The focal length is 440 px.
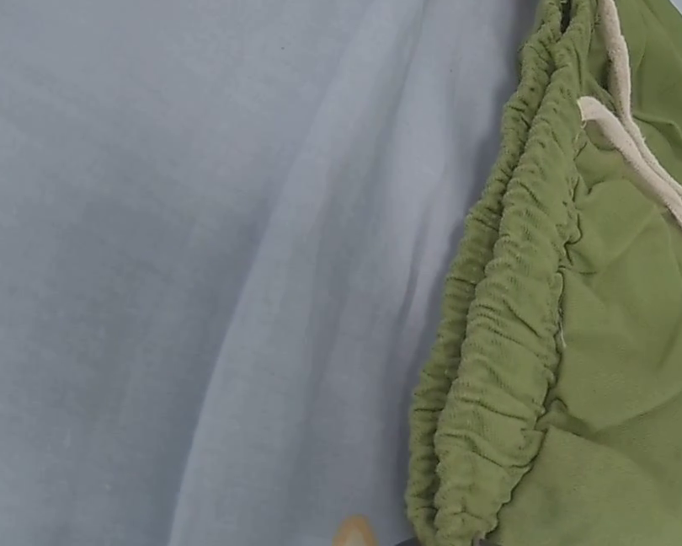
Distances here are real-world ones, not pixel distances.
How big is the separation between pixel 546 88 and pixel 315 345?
0.108 metres

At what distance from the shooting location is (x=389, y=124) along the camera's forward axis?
0.111m

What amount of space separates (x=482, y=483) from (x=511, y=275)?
0.160ft

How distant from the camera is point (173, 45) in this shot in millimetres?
86

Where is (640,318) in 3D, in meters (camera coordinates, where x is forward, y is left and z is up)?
(0.116, -0.094, -0.013)

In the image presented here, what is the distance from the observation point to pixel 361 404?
3.68 inches

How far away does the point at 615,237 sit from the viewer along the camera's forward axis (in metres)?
0.121

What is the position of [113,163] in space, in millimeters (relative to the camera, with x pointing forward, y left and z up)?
(77, 41, 20)

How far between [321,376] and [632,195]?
0.125 meters

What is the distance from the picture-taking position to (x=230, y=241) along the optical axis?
0.278 feet

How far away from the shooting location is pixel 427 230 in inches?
4.41

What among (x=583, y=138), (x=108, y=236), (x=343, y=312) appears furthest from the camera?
(x=583, y=138)

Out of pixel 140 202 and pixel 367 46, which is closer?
pixel 140 202

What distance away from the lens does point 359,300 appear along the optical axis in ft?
0.321

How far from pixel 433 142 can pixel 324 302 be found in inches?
2.27

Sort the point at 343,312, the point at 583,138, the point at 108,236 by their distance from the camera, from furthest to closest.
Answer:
the point at 583,138 > the point at 343,312 > the point at 108,236

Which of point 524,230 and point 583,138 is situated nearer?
point 524,230

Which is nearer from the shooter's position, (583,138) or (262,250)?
(262,250)

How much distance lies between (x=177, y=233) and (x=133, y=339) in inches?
0.79

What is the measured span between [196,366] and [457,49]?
4.84 inches

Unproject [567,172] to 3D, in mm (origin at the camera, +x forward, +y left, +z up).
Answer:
(113, -64, 31)

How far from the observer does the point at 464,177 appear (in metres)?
0.124

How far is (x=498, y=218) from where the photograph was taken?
108 millimetres
